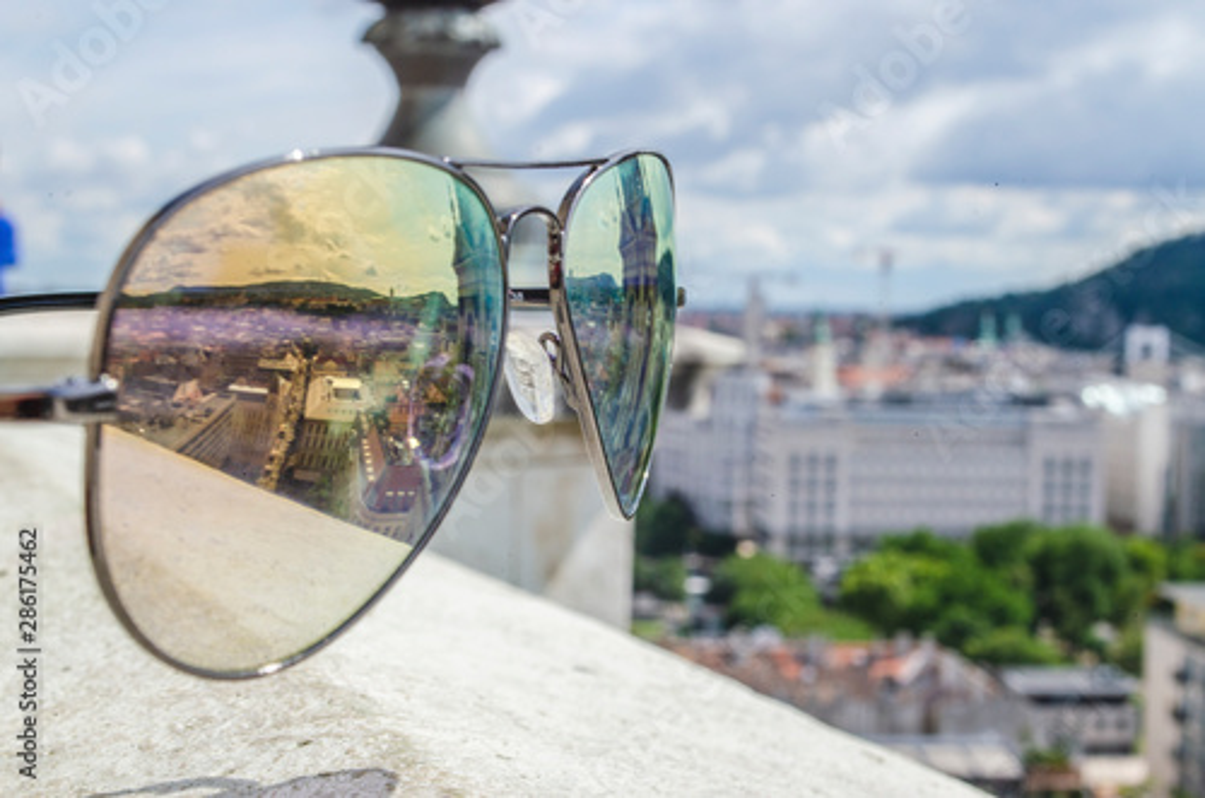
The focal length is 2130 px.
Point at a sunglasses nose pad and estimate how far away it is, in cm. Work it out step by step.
Location: (531, 377)
Edges: (516, 331), (543, 423)
Apparent size = √((543 − 516)² + (423 − 331)²) = 96 px
Physical size ≈ 1.2 cm
Distance = focal length × physical size ÷ apparent size = 2130 × 1.2 ÷ 96 = 26.6 cm
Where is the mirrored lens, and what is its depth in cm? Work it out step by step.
Location: (292, 399)
Edges: (172, 659), (398, 157)
Apparent size = √((398 − 172)² + (659 − 157)²) = 551 px
Physical size ≈ 6.5 cm
Distance = focal length × physical size ÷ apparent size = 2130 × 6.5 ÷ 551 = 25.1 cm
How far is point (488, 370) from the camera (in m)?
0.26
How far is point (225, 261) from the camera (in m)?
0.25
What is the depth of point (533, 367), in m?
0.26
